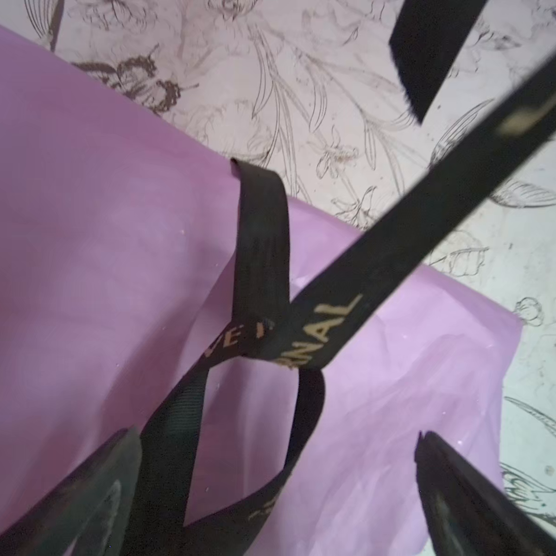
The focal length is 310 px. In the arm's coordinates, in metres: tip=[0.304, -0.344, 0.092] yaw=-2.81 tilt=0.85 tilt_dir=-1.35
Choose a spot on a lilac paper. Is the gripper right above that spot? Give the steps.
Lilac paper: at (41, 215)
Going straight down, the gripper lands at: (260, 437)
Offset right in the image: about -0.096 m
Offset up in the image: about 0.085 m
Image right, in the arm's axes = (cos(yaw), sin(yaw)) = (cos(-2.81), sin(-2.81)) = (-0.946, -0.326)
Image up, in the arm's axes = (-sin(yaw), cos(yaw)) = (0.326, -0.946)
Move = offset right * image right + offset up * image up = -0.096 * (-0.946, -0.326) + 0.085 * (0.326, -0.946) = (0.119, -0.049) m
Goal = tip + move = (0.304, -0.344) + (0.119, -0.049) = (0.423, -0.393) m
Distance to move = sqrt(0.119^2 + (-0.049)^2) = 0.129 m
Lined up (within 0.02 m)? 0.129 >= 0.02, so no
